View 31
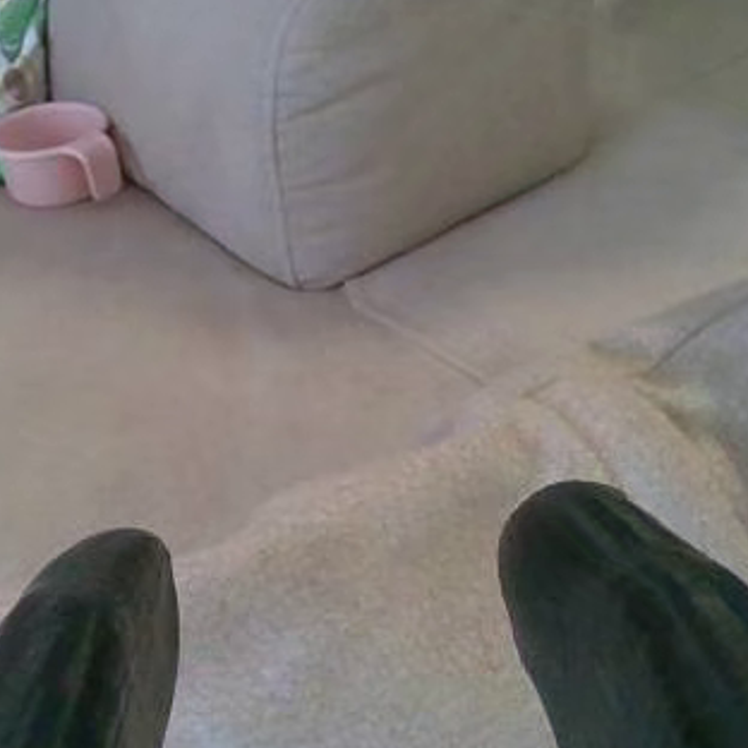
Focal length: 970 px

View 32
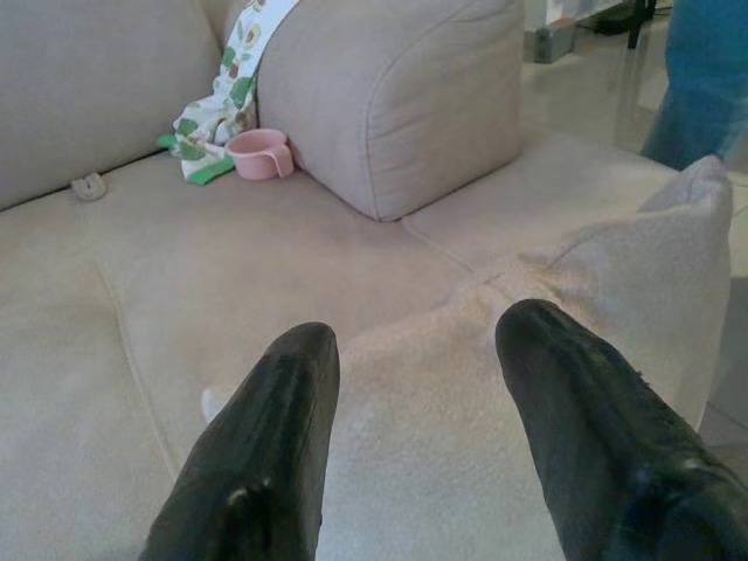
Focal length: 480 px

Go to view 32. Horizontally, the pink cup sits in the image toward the left.
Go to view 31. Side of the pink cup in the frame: left.
